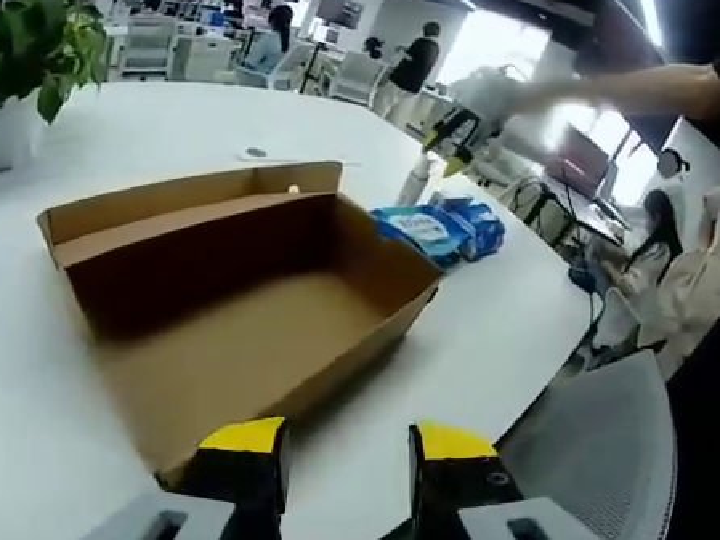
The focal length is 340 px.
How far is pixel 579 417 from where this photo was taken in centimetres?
30.6

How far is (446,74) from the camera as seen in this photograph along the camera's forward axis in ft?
14.342

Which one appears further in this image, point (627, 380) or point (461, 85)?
point (461, 85)

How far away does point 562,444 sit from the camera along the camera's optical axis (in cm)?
28.6

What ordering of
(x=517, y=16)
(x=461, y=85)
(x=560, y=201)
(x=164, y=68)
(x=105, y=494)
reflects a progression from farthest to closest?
(x=517, y=16)
(x=164, y=68)
(x=560, y=201)
(x=461, y=85)
(x=105, y=494)

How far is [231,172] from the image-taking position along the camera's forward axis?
0.419 m

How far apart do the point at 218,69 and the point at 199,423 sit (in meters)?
3.154

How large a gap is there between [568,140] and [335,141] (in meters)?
0.840

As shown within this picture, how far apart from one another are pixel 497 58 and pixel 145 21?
435.9 cm

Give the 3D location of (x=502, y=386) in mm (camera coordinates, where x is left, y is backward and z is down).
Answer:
(-171, -361, 139)

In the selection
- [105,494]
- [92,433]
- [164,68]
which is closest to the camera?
[105,494]

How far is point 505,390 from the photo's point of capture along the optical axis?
358mm

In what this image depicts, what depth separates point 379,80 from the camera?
273.0 cm

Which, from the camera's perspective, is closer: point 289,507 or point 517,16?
point 289,507

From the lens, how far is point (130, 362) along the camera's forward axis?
0.723 feet

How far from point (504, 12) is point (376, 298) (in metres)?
5.239

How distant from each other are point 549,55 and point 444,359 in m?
4.841

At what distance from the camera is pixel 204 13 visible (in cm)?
378.8

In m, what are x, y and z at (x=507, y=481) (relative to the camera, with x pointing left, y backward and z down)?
(-0.039, -0.069, 0.055)

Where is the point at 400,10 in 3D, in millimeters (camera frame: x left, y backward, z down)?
(-711, -4416, -4356)

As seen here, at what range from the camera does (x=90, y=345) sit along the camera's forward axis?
0.698 ft

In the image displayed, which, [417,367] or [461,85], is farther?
[461,85]

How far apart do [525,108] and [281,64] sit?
2385 mm
